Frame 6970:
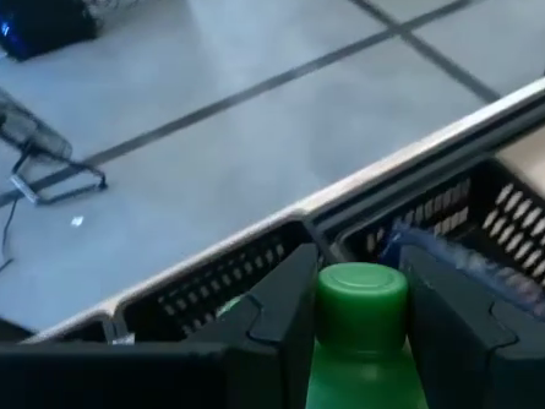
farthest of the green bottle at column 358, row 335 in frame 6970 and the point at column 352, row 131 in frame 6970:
the point at column 352, row 131 in frame 6970
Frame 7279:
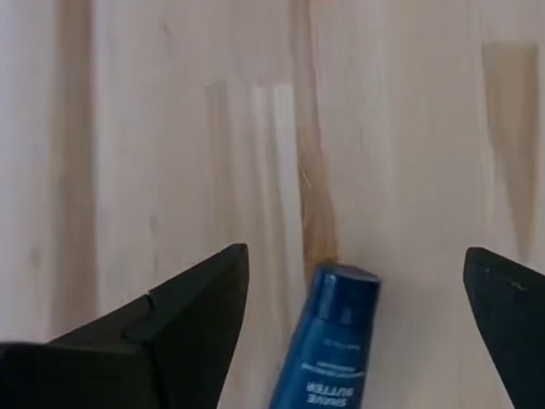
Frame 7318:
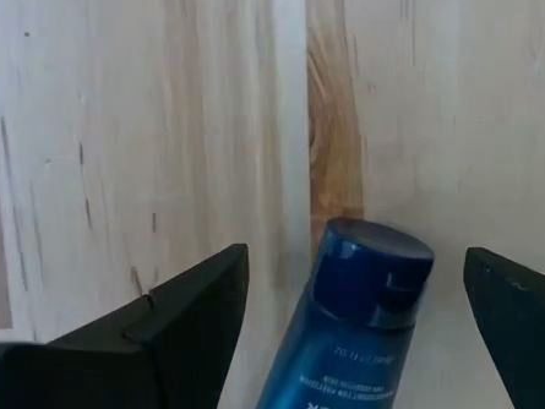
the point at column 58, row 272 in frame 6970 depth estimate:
4.5 feet
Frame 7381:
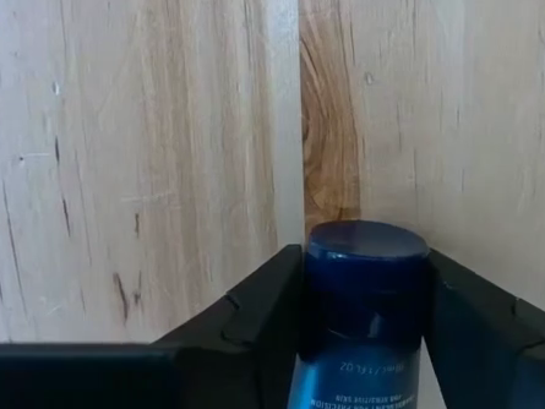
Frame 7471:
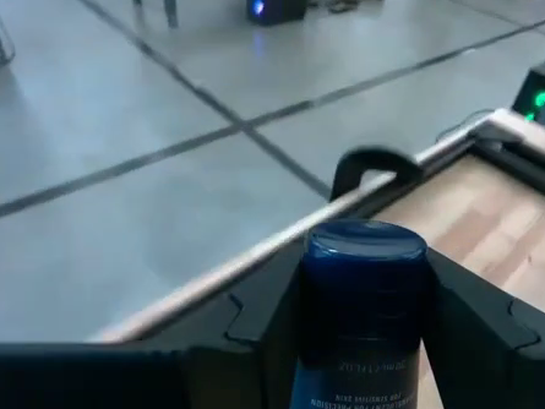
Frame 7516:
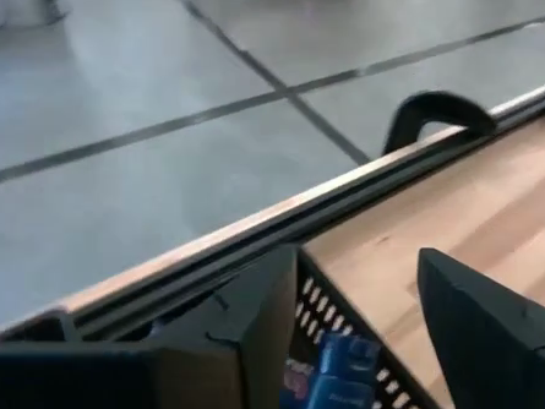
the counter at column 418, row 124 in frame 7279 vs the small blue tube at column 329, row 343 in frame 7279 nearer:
the small blue tube
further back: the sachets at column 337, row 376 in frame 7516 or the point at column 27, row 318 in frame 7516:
the point at column 27, row 318 in frame 7516
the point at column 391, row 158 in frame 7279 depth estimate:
0.6 feet
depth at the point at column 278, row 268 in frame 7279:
0.6 feet
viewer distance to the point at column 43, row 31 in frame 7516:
7.7 feet
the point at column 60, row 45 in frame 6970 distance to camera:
7.6 feet
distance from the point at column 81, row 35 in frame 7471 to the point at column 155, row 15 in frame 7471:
2.1 feet
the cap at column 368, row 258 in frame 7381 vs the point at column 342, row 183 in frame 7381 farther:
the point at column 342, row 183 in frame 7381
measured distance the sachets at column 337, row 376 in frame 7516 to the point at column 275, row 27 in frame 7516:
8.9 feet
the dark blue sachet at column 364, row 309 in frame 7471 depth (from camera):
0.3 feet
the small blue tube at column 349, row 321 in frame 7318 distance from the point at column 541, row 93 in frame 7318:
0.3 feet
